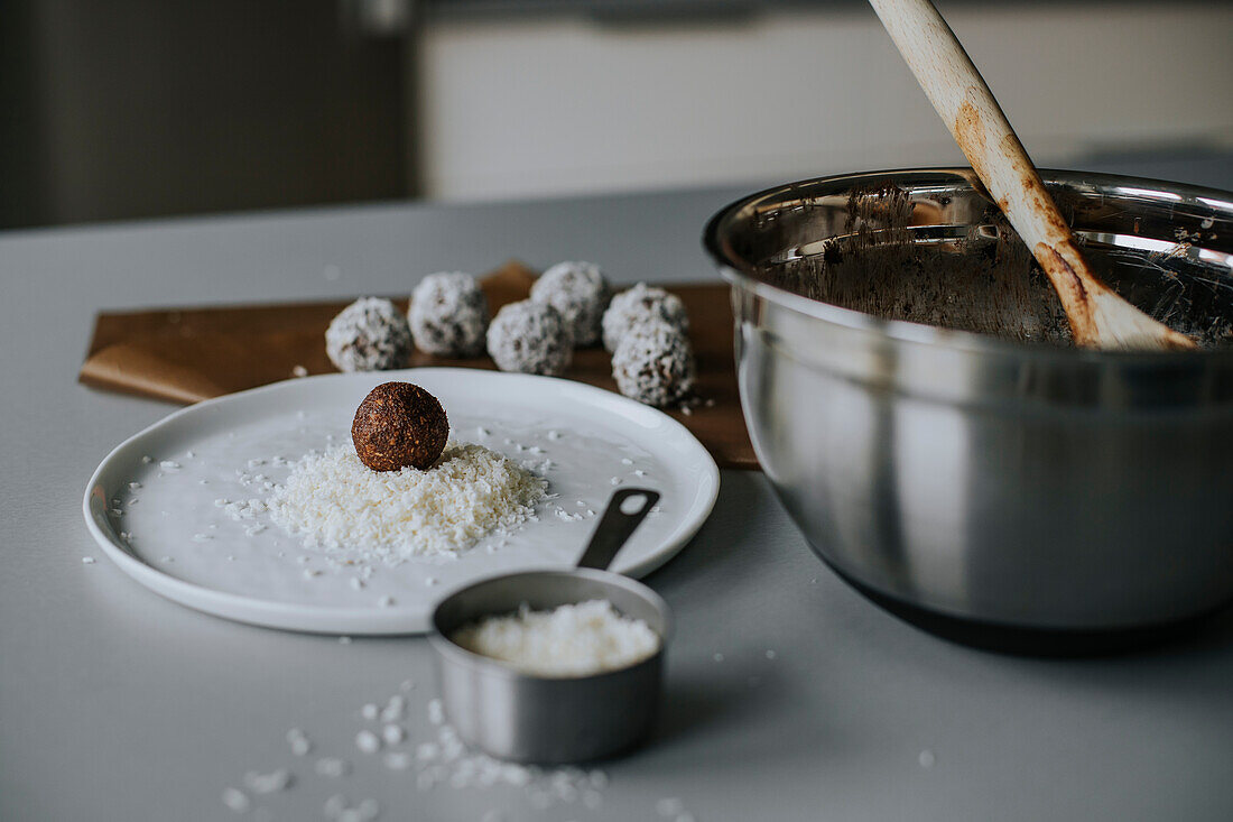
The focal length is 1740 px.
[request] From this vantage point, how far off is point (796, 662)?
[reply] Approximately 49.0 centimeters
[request] Along the viewing direction, how far away is the chocolate energy ball at (399, 427)?
[reply] Approximately 55.8 centimeters
[request] What's the camera depth reading for the brown parchment paper?
[reply] Approximately 73.1 centimeters
[request] From this vantage point, how far off is the metal measuring cup at (547, 700)?
[reply] Approximately 43.4 centimeters
[request] So how far away from us is the coconut inside measuring cup at (562, 639) in this picture?
[reply] Approximately 45.7 centimeters
[request] Which of point (948, 479) or point (218, 361) is the shorter distance from the camera?
[reply] Point (948, 479)
[request] Give the depth of point (708, 659) relative to the camera.
[reply] Approximately 48.9 centimeters
